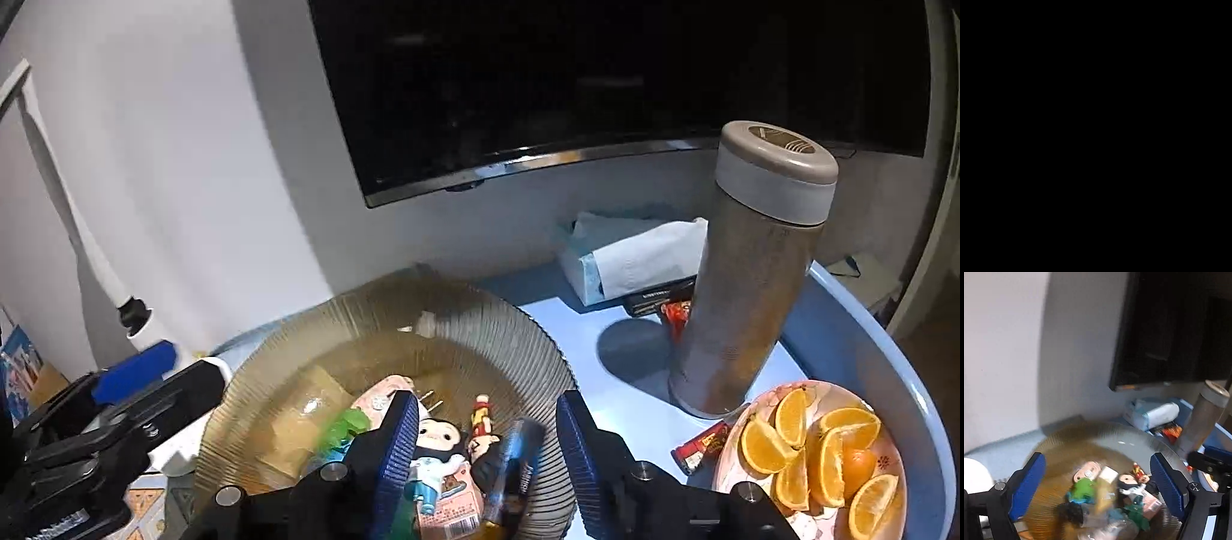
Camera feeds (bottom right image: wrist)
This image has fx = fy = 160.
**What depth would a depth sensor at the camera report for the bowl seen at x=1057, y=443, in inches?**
10.2 inches

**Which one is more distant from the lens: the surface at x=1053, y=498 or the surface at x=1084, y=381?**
The surface at x=1084, y=381

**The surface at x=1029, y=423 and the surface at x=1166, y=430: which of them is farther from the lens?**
The surface at x=1166, y=430

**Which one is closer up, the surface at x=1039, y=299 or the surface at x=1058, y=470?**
The surface at x=1039, y=299

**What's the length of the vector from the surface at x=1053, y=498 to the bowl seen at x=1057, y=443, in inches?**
3.7 inches

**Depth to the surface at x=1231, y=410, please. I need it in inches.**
52.1 inches

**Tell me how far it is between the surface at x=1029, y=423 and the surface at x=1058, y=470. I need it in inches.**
4.7 inches

